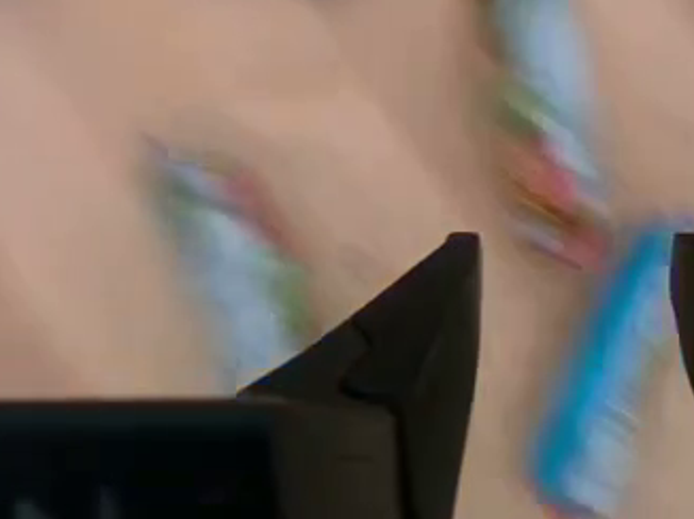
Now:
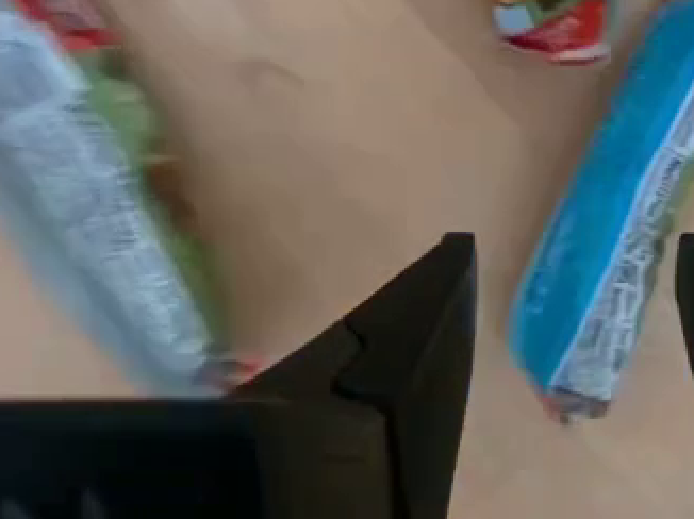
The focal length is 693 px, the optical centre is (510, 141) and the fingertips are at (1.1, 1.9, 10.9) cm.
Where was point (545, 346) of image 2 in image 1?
[548, 466]
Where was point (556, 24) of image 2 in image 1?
[561, 235]
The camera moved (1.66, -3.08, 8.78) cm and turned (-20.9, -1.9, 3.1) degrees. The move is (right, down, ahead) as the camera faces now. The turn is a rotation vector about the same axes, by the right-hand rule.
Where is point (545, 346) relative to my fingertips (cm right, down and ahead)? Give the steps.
Same point in image 1: (548, 466)
Lens distortion: small
With the camera's turn undone = (548, 466) rotated by (20.9, 1.9, -3.1) degrees = (576, 190)
Disparity in y = 190 - 346 = -156 px
Pixels from centre = 190 - 141 = 49 px
Depth = (focal length * move down - pixels from centre * move ahead) / disparity = (693 * (-3.08) - 49 * 8.78) / (-156) = (-2134.44 - 430.22) / (-156) = -2564.66 / (-156) = 16.4 cm
Right of the camera = (x - centre x) * depth / focal length = (545 - 510) * 16.4 / 693 = 0.8 cm
Down from the camera = (y - centre y) * depth / focal length = (346 - 141) * 16.4 / 693 = 4.9 cm
Offset = (right, down, depth) - fingertips = (0.8, 4.9, 16.4) - (1.1, 1.9, 10.9) = (-0.3, 3.0, 5.5) cm
Between the fingers? no
